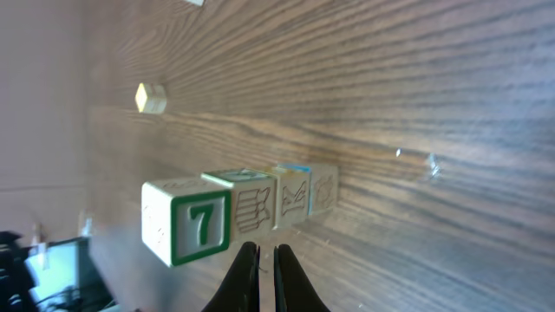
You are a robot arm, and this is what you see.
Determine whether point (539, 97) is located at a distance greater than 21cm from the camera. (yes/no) No
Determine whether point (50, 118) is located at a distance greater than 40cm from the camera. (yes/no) Yes
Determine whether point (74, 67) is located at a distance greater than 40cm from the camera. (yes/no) Yes
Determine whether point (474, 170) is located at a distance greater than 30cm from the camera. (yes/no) No
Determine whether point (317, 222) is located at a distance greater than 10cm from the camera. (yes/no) Yes
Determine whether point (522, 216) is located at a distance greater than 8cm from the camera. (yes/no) Yes
